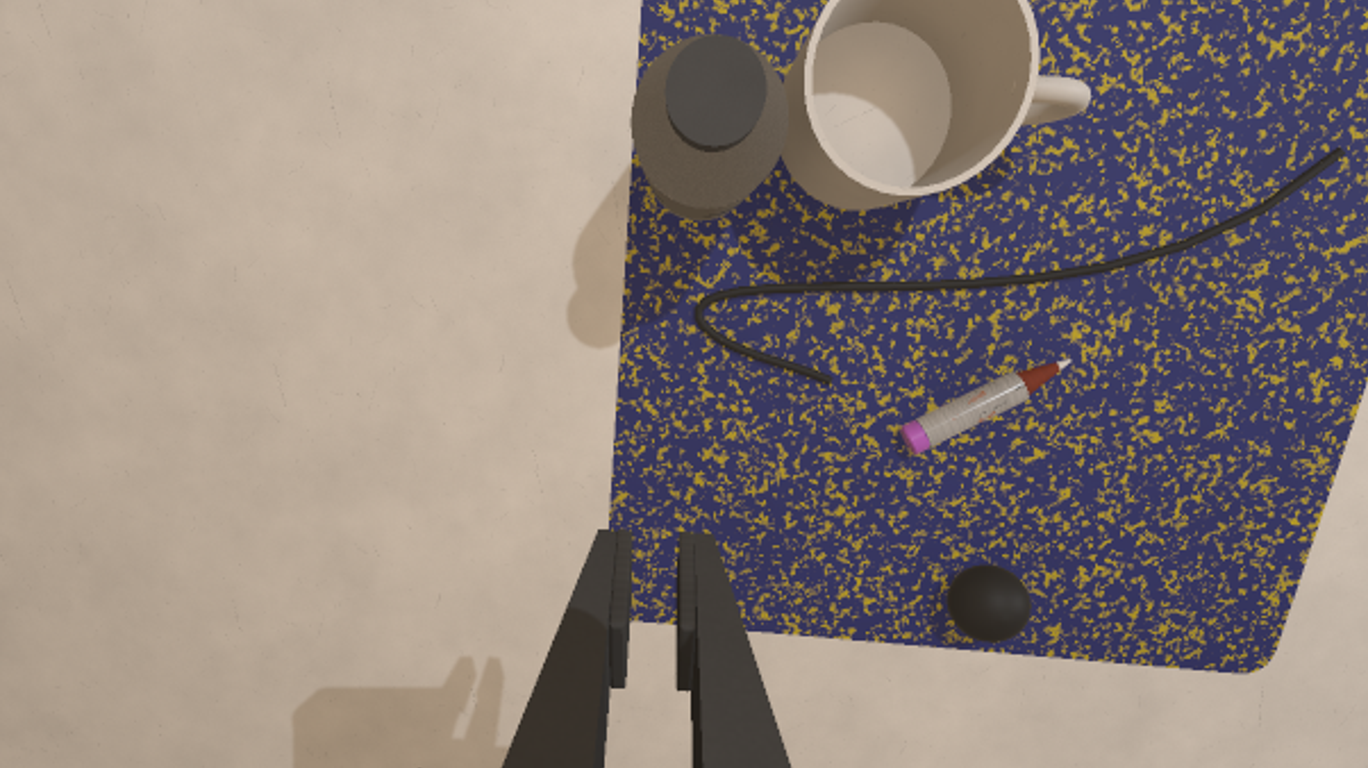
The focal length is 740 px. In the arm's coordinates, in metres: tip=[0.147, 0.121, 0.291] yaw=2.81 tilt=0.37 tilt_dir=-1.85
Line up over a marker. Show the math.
Marker: at (976, 407)
Spot straight below the gripper: (672, 349)
Error right in the picture: about 0.160 m
Error up in the picture: about -0.023 m
Picture right, in the arm's axes = (cos(yaw), sin(yaw)) = (cos(2.81), sin(2.81)) = (-0.946, 0.326)
Picture up, in the arm's axes = (-sin(yaw), cos(yaw)) = (-0.326, -0.946)
Move = error right * picture right + error up * picture up = 0.160 * (-0.946, 0.326) + (-0.023) * (-0.326, -0.946) = (-0.144, 0.074) m
Goal = tip + move = (0.147, 0.121) + (-0.144, 0.074) = (0.003, 0.195) m
Distance to move = sqrt((-0.144)^2 + 0.074^2) = 0.162 m
Lined up already (within 0.02 m)? 0.162 >= 0.02, so no
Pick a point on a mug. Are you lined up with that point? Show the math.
Mug: at (916, 78)
Spot straight below the gripper: (672, 349)
Error right in the picture: about 0.114 m
Error up in the picture: about 0.136 m
Picture right, in the arm's axes = (cos(yaw), sin(yaw)) = (cos(2.81), sin(2.81)) = (-0.946, 0.326)
Picture up, in the arm's axes = (-sin(yaw), cos(yaw)) = (-0.326, -0.946)
Move = error right * picture right + error up * picture up = 0.114 * (-0.946, 0.326) + 0.136 * (-0.326, -0.946) = (-0.152, -0.091) m
Goal = tip + move = (0.147, 0.121) + (-0.152, -0.091) = (-0.005, 0.030) m
Distance to move = sqrt((-0.152)^2 + (-0.091)^2) = 0.177 m
Lined up (within 0.02 m)? 0.177 >= 0.02, so no
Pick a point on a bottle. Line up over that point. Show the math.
Bottle: at (710, 121)
Spot straight below the gripper: (672, 349)
Error right in the picture: about 0.010 m
Error up in the picture: about 0.088 m
Picture right, in the arm's axes = (cos(yaw), sin(yaw)) = (cos(2.81), sin(2.81)) = (-0.946, 0.326)
Picture up, in the arm's axes = (-sin(yaw), cos(yaw)) = (-0.326, -0.946)
Move = error right * picture right + error up * picture up = 0.010 * (-0.946, 0.326) + 0.088 * (-0.326, -0.946) = (-0.038, -0.080) m
Goal = tip + move = (0.147, 0.121) + (-0.038, -0.080) = (0.109, 0.041) m
Distance to move = sqrt((-0.038)^2 + (-0.080)^2) = 0.089 m
Lined up already (within 0.02 m)? 0.089 >= 0.02, so no
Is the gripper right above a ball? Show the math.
Ball: at (989, 603)
Spot straight below the gripper: (672, 349)
Error right in the picture: about 0.174 m
Error up in the picture: about -0.123 m
Picture right, in the arm's axes = (cos(yaw), sin(yaw)) = (cos(2.81), sin(2.81)) = (-0.946, 0.326)
Picture up, in the arm's axes = (-sin(yaw), cos(yaw)) = (-0.326, -0.946)
Move = error right * picture right + error up * picture up = 0.174 * (-0.946, 0.326) + (-0.123) * (-0.326, -0.946) = (-0.125, 0.173) m
Goal = tip + move = (0.147, 0.121) + (-0.125, 0.173) = (0.022, 0.294) m
Distance to move = sqrt((-0.125)^2 + 0.173^2) = 0.213 m
Lined up (within 0.02 m)? 0.213 >= 0.02, so no
